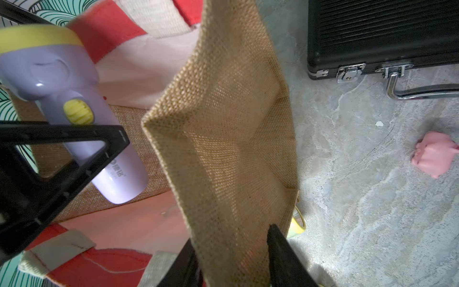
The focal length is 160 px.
### In normalised coordinates running from -1 at the left edge to +1 at the right edge, is the lilac flashlight's horizontal coordinate positive or negative?
negative

### Suppose a sheet of paper hides the photo's left half. Would most of the lilac flashlight be hidden?
yes

